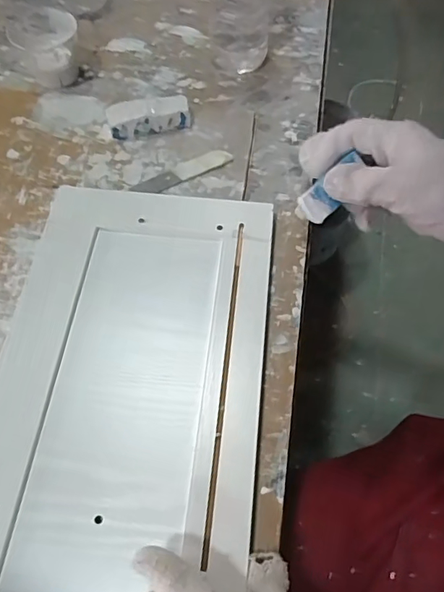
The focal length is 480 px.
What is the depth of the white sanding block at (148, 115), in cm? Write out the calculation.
Edge pixels: (107, 125), (190, 111)
True span ≈ 7.7 cm
Span in the image = √((190 − 107)² + (125 − 111)²) = 84 px
Distance = focal length × true span ÷ span in the image = 480 × 7.7 ÷ 84 = 44.0 cm
